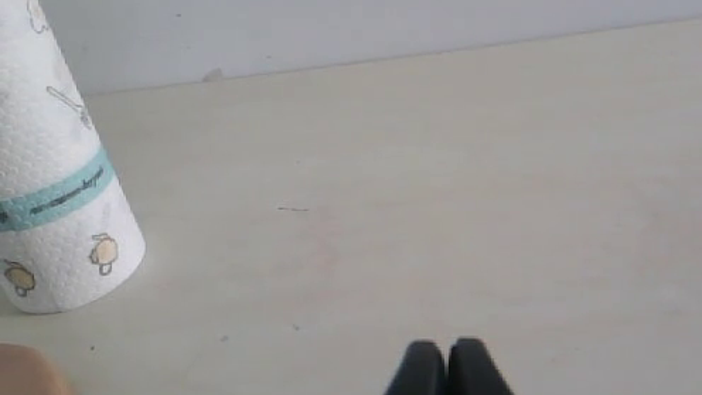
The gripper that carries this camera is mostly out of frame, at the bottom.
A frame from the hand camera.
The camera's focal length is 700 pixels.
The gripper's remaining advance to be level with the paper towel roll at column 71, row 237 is 10.6 in.
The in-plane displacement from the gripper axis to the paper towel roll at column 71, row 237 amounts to 8.3 in to the left and 3.3 in down.
